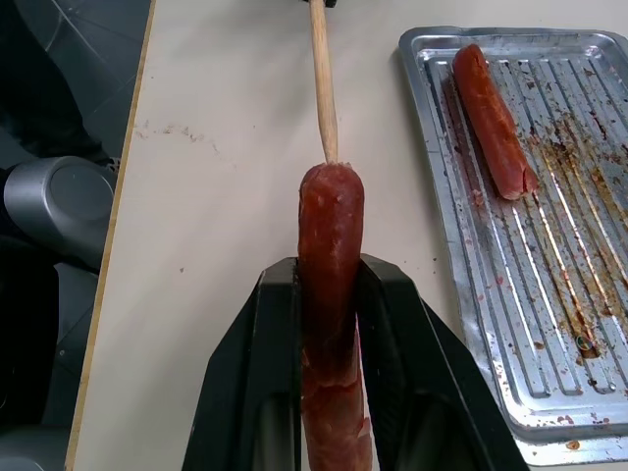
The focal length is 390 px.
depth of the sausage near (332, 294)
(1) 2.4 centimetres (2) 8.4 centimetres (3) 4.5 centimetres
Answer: (2)
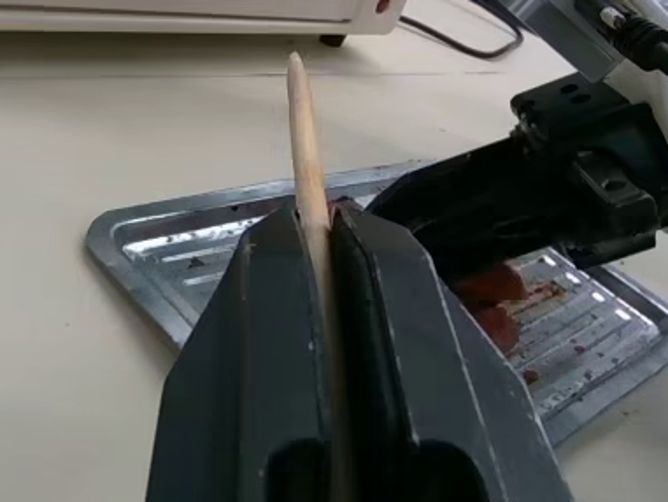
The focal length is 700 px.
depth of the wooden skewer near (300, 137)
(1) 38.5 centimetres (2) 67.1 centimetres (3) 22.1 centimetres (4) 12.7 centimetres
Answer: (4)
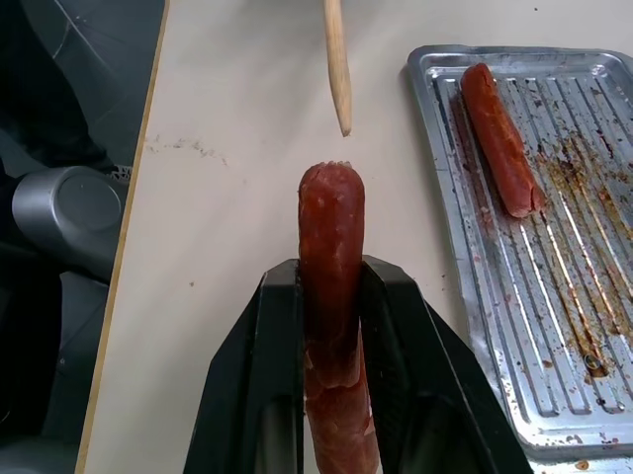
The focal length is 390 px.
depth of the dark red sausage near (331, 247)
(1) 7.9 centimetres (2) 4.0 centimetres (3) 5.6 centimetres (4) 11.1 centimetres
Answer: (1)
